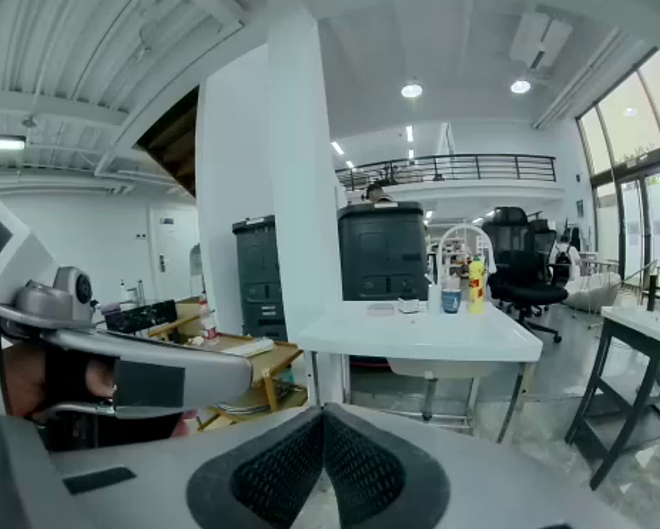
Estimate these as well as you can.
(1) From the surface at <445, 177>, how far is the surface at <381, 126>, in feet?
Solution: 7.2
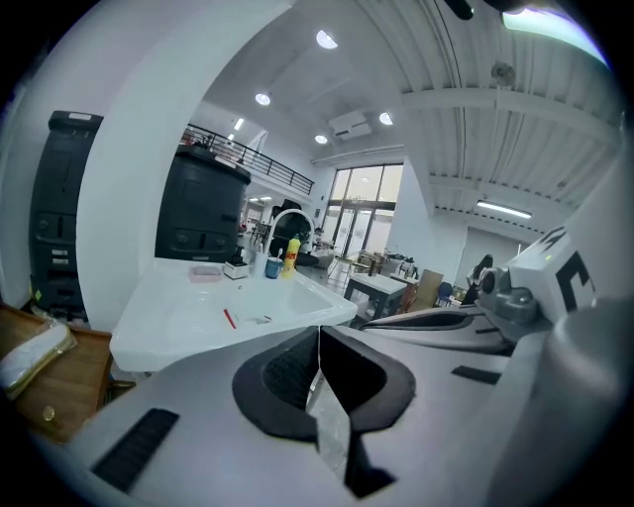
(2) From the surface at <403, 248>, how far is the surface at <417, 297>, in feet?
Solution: 5.1
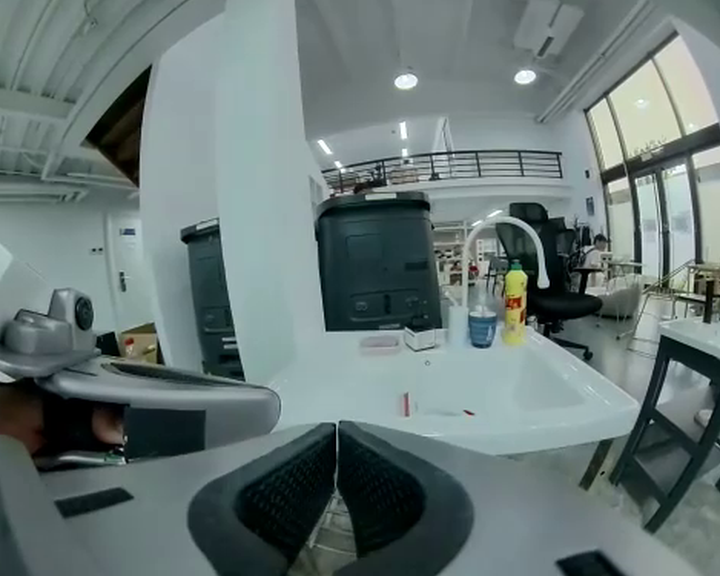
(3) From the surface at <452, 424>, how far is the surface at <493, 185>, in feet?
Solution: 20.5
